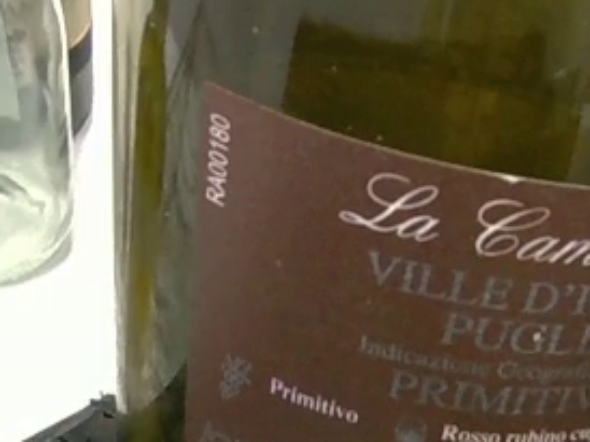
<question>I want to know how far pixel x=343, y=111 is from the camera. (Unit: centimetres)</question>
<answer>7.0 centimeters</answer>
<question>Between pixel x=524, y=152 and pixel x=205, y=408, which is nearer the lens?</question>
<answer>pixel x=524, y=152</answer>
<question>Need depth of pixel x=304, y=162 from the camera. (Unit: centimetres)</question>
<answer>7.2 centimeters</answer>
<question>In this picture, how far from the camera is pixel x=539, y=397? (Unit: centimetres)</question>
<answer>7.6 centimeters</answer>
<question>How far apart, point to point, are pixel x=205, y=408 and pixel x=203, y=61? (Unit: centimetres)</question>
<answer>3.6 centimeters</answer>
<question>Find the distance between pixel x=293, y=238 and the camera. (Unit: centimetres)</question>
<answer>7.4 centimeters</answer>
